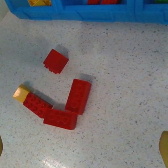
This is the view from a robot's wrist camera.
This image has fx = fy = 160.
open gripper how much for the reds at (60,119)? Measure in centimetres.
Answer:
It measures about 3.1 cm.
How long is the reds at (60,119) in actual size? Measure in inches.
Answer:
Roughly 2.7 in.
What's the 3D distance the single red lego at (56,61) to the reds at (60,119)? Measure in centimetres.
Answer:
Around 11.9 cm, point to point.
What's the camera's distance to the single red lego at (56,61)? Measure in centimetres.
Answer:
Depth: 33.1 cm.
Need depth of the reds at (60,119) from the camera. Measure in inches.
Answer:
Estimated at 12.1 in.
